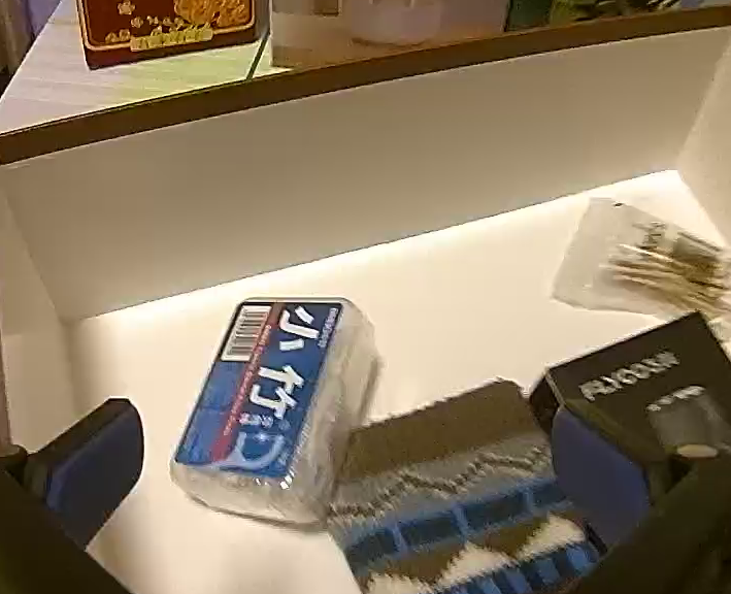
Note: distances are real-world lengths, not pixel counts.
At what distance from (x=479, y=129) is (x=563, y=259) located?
0.087m

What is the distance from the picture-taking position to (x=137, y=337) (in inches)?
12.98

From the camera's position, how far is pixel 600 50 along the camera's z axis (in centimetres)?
30.6

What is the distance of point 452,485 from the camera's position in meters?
0.274

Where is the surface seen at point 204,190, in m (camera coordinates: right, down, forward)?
(-0.062, -0.041, 0.292)

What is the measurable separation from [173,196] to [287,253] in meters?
0.069

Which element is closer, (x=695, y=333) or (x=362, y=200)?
(x=695, y=333)

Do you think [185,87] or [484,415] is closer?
[484,415]

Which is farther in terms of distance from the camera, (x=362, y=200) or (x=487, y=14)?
(x=487, y=14)

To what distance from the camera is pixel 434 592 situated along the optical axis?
9.88 inches

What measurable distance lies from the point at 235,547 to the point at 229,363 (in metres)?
0.071

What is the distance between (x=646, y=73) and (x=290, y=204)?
0.175 meters

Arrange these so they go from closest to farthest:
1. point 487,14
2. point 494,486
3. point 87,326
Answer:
1. point 494,486
2. point 87,326
3. point 487,14

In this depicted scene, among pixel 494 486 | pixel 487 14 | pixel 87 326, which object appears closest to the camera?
pixel 494 486

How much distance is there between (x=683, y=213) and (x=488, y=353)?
146 millimetres

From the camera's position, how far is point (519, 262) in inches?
14.42

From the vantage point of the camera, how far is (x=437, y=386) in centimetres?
32.8

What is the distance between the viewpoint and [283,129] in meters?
0.280

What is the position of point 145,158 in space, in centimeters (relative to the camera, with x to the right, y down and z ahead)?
(-8.0, -5.0, 26.8)

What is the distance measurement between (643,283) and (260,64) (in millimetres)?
251

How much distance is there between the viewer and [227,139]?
0.275 metres

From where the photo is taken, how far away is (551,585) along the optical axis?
260 millimetres

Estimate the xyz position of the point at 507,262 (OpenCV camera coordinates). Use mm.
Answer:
(68, -16, 366)
